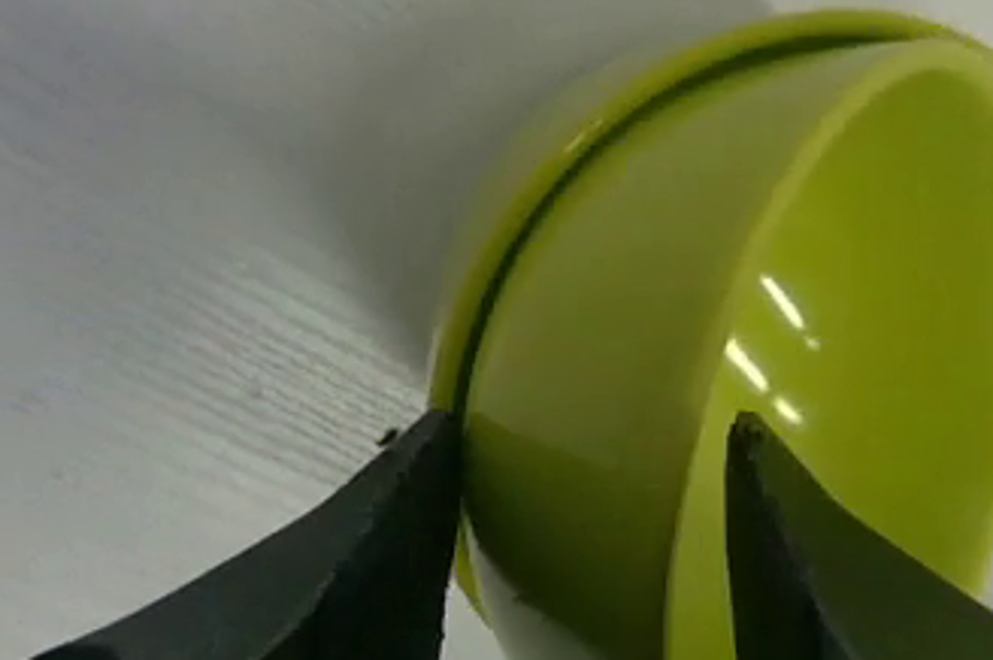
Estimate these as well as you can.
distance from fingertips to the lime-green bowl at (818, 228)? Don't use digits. Seven centimetres.
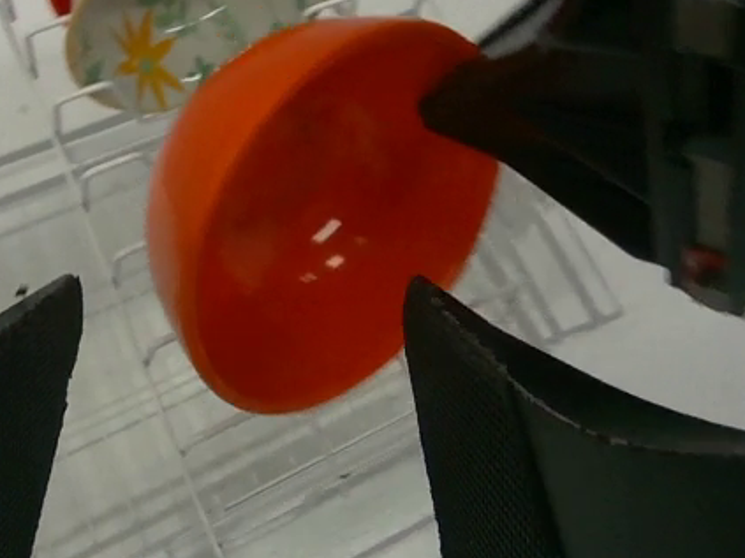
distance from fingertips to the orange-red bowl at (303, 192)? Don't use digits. Eight centimetres.
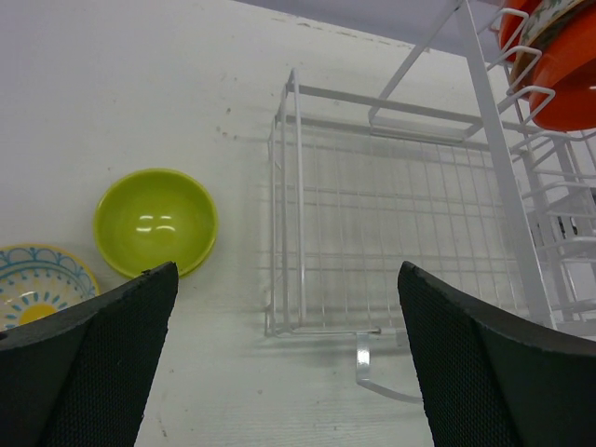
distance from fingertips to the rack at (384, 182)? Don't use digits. Forty centimetres.
